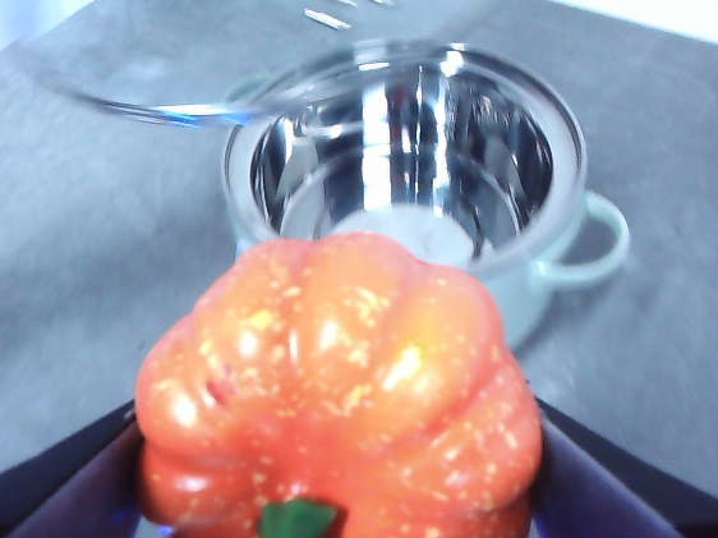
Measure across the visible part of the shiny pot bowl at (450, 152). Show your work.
Real size: about 26.4 cm
Opposite edges: (269, 120), (628, 243)
Apparent size = sqrt((628 - 269)^2 + (243 - 120)^2) = 379 px
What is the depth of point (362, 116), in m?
0.472
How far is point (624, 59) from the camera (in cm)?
64.6
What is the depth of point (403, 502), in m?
0.085
